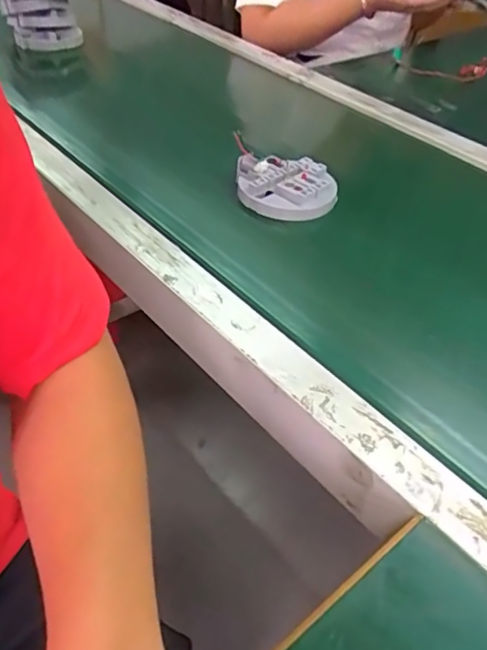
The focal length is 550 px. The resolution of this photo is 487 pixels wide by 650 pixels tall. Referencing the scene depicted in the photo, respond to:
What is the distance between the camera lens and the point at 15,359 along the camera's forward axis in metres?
0.302

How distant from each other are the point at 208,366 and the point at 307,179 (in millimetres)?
242

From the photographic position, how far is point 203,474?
1.244m

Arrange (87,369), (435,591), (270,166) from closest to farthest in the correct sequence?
(435,591) < (87,369) < (270,166)

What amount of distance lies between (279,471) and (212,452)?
0.572 ft

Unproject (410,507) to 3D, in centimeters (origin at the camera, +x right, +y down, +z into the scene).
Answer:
(10.2, 11.2, 33.2)

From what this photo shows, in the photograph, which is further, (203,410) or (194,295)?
(203,410)

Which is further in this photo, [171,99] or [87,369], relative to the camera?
[171,99]

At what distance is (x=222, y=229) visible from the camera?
129.3 centimetres

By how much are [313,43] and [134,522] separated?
1.133m

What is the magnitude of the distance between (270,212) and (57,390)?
1.096 ft

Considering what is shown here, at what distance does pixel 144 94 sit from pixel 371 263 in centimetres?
68.9

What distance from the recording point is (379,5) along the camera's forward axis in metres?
1.060

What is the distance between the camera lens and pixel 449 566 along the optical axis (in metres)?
0.298

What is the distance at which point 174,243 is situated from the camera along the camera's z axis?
52.2cm

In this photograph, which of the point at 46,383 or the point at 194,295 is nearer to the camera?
the point at 46,383

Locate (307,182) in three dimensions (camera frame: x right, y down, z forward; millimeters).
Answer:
(68, -150, 586)

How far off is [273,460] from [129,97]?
35.76 inches

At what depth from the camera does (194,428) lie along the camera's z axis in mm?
1283

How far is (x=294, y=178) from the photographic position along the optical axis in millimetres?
589

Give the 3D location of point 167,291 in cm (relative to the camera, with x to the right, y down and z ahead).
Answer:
(-6.6, -2.9, 47.8)

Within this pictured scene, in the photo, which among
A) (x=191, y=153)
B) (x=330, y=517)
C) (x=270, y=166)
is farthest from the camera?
(x=191, y=153)

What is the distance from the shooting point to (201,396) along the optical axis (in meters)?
1.294
